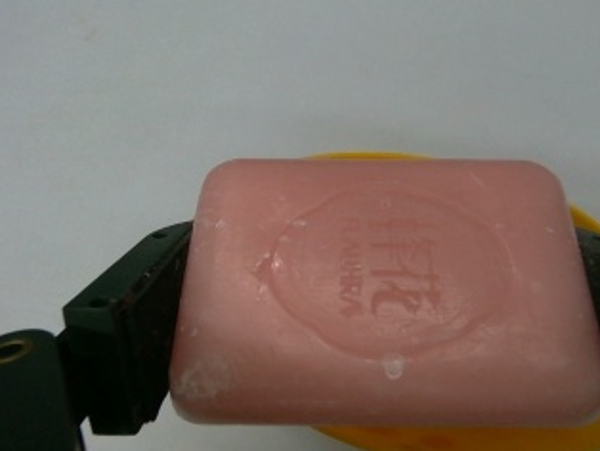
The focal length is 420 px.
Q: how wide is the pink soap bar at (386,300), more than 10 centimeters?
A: nope
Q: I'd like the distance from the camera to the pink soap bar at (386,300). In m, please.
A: Estimated at 0.07 meters.
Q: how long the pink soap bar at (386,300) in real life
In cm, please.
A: I'd say 8 centimeters.
